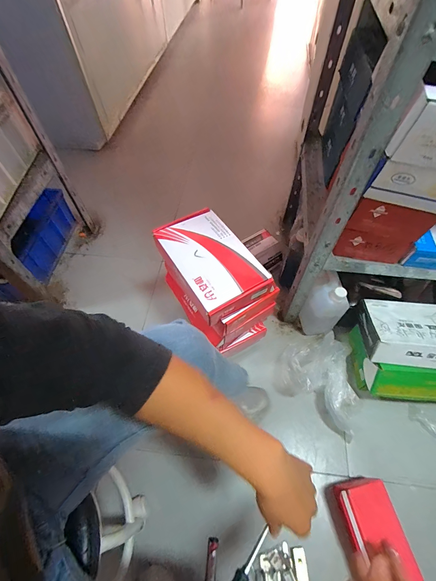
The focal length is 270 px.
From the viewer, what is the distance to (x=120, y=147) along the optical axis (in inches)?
66.89

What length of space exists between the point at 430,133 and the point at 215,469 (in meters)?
0.788

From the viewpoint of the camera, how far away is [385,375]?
0.635m

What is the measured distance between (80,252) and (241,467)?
0.992 metres

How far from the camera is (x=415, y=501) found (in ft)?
1.961

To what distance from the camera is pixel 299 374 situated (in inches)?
28.70

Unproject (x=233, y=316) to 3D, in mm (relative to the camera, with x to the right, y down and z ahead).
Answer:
(34, 56, 575)

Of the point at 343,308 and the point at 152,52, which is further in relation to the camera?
the point at 152,52

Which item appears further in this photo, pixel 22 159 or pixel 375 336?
pixel 22 159

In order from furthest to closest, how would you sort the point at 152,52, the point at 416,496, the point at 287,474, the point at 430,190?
the point at 152,52
the point at 416,496
the point at 430,190
the point at 287,474

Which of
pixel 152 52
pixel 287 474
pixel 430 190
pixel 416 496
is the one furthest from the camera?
pixel 152 52

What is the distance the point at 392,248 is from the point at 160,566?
0.816m

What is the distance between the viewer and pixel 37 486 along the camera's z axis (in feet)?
1.066

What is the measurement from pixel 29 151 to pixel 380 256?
39.51 inches

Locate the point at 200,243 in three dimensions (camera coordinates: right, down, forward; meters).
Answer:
(-0.036, -0.101, 0.605)

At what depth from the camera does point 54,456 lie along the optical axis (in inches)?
12.85

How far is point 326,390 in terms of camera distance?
0.700 metres

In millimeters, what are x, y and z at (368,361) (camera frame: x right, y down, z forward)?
(373, 176, 650)

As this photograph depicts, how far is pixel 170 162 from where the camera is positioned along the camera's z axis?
1870 millimetres

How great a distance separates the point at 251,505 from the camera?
0.607 m

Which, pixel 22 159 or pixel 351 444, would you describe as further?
pixel 22 159

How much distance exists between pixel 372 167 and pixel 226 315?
356mm

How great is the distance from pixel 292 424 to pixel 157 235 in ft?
1.932
